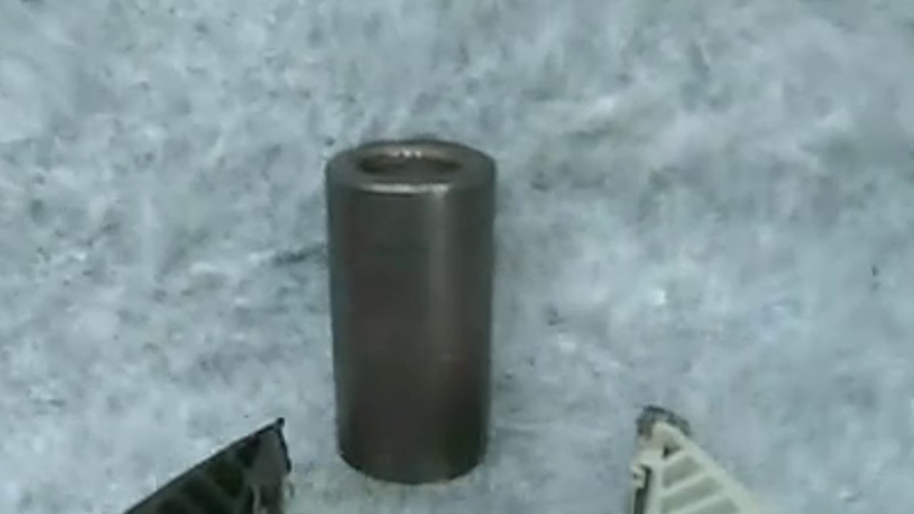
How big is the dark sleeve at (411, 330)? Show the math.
Physical size ≈ 3.8 cm
Endpoints: (411, 141), (411, 483)
Apparent size = 483 − 141 = 342 px
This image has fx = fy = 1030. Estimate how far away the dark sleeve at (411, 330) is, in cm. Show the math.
Depth = focal length × physical size ÷ apparent size = 1030 × 3.8 ÷ 342 = 11.4 cm
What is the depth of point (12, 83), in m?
0.11
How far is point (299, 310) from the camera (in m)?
0.12
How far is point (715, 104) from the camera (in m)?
0.11
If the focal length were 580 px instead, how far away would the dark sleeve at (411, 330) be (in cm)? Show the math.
Depth = focal length × physical size ÷ apparent size = 580 × 3.8 ÷ 342 = 6.4 cm
